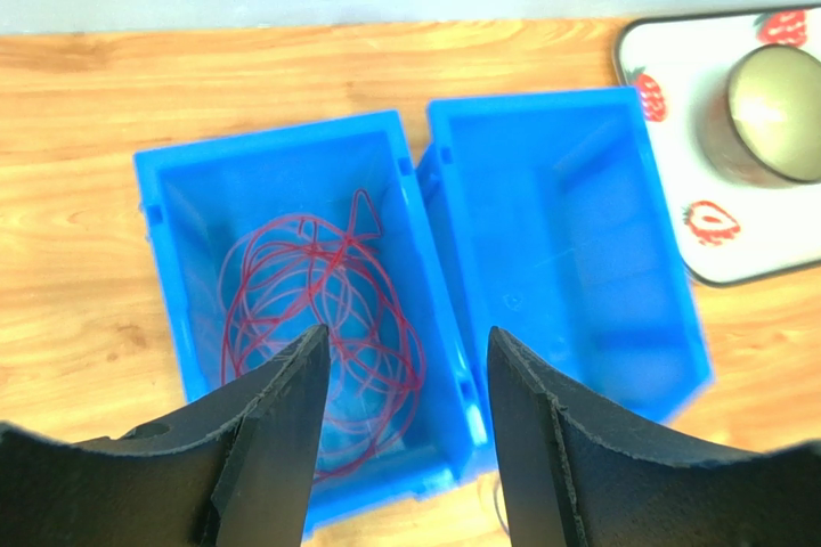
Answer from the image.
[request] left or right for the blue bin near x=222, y=185
[reply] I'd say left.
[request] gripper pushed 0.3 meters where it points... still short of the blue bin near x=222, y=185?
[reply] no
